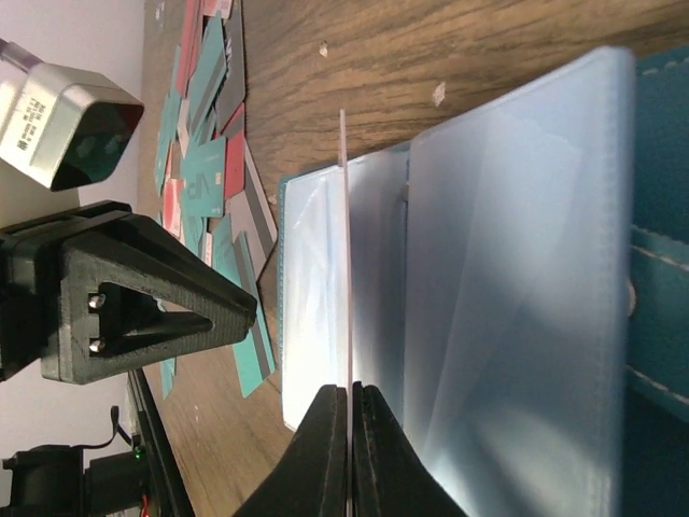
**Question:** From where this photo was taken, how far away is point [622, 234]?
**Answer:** approx. 59 mm

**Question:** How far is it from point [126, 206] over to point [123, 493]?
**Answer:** approx. 395 mm

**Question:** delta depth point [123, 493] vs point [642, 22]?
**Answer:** approx. 393 mm

